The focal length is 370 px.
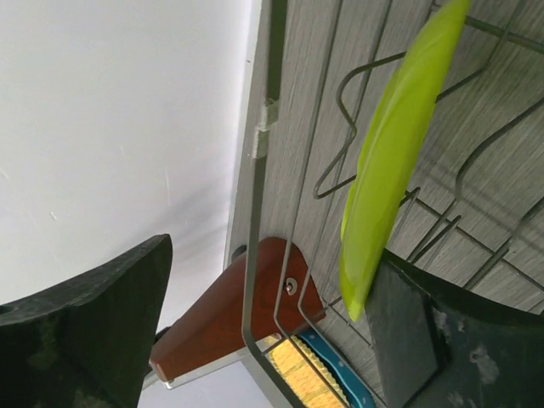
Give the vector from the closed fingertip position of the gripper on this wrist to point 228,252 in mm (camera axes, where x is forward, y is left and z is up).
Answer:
(502, 73, -68)

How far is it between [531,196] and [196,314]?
12.86 inches

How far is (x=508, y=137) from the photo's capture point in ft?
0.67

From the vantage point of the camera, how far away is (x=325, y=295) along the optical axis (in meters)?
0.44

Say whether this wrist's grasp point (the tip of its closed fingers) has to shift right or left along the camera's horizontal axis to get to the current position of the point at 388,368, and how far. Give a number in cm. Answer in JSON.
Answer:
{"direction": "right", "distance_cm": 4.0}

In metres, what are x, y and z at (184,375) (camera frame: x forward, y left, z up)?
(0.387, 0.093, -0.182)

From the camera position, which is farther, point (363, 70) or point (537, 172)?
point (363, 70)

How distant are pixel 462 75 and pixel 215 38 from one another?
228 mm

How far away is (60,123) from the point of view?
1.017 feet

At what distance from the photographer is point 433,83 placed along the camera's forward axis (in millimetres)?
88

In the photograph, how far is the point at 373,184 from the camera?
10.5 cm

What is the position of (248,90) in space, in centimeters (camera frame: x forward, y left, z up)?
(40.0, 2.6, 12.3)

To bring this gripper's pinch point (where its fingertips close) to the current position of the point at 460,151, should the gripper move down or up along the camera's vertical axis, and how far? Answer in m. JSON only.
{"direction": "up", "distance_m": 0.050}

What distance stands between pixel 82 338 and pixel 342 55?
0.831 ft

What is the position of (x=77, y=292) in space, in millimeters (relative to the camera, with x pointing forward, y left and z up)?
(88, 47, -21)

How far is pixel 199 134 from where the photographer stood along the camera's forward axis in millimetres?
428

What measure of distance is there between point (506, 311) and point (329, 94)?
245 millimetres

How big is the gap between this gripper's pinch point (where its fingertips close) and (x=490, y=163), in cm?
15.5

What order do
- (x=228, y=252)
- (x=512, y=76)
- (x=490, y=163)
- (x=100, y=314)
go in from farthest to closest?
(x=228, y=252) → (x=490, y=163) → (x=512, y=76) → (x=100, y=314)

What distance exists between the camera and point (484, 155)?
218 mm

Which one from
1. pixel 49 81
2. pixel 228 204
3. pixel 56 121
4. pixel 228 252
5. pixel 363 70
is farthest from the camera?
pixel 228 252

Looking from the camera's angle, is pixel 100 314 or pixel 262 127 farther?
pixel 262 127

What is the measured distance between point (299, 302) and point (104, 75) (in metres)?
0.31

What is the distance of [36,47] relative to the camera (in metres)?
0.26

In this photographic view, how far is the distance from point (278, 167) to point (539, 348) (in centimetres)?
35.6

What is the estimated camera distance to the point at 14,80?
263mm

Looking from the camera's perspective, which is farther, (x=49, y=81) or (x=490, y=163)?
(x=49, y=81)
